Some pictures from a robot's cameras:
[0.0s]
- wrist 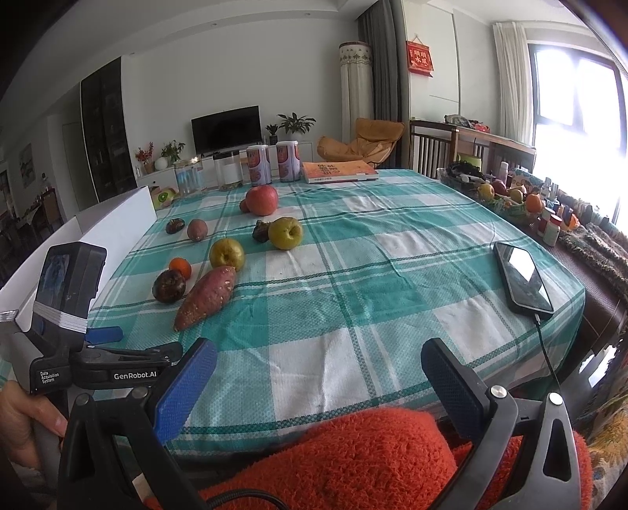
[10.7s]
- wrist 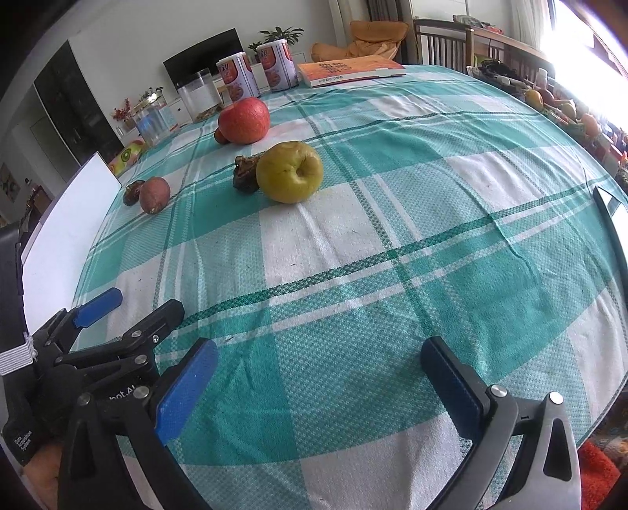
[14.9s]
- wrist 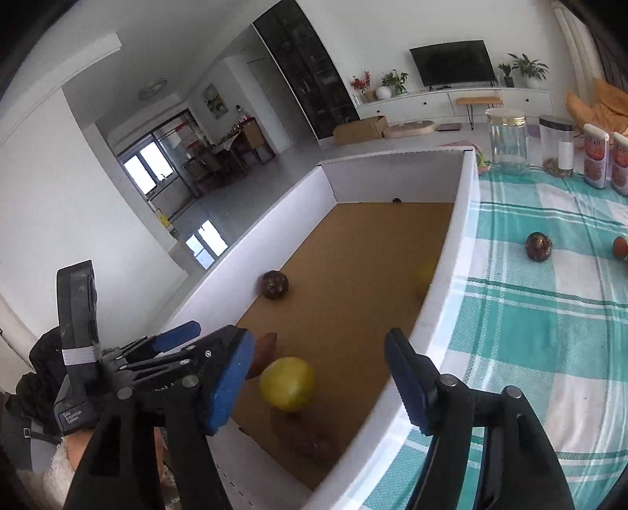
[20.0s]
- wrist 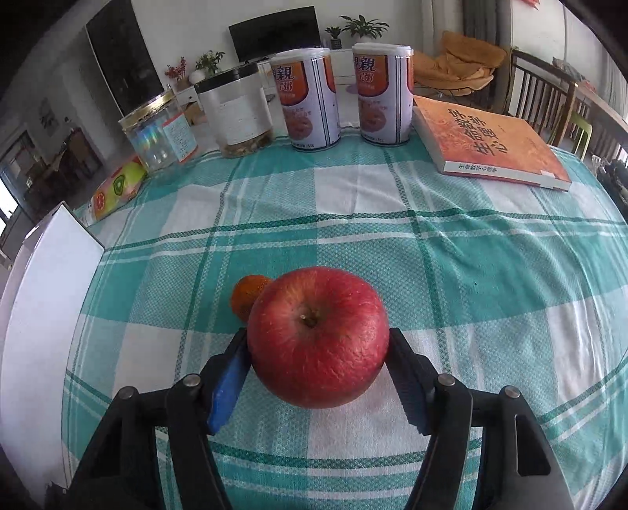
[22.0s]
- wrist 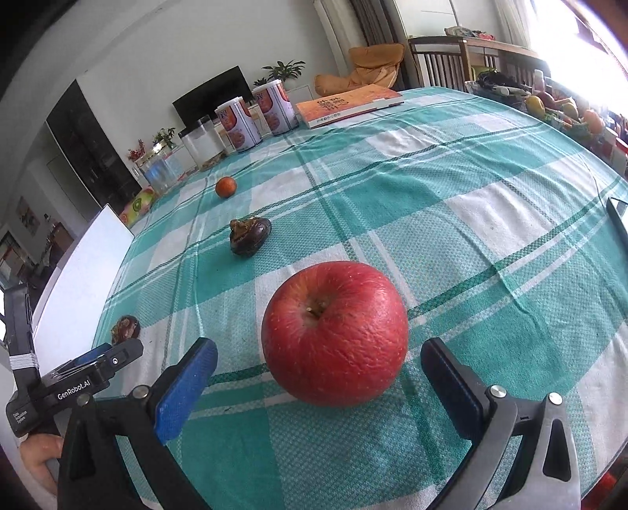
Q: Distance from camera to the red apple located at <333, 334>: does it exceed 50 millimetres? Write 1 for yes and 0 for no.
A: 1
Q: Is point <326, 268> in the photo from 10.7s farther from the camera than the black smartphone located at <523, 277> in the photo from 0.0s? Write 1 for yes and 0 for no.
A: 0
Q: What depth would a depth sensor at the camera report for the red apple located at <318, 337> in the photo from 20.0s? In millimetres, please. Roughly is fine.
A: 90 millimetres.
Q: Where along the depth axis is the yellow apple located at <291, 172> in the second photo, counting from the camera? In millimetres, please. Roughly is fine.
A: 155 millimetres.
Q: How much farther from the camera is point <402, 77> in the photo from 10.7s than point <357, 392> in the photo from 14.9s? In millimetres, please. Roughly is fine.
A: 138 millimetres.
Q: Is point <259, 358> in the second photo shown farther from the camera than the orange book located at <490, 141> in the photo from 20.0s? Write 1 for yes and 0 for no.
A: 0
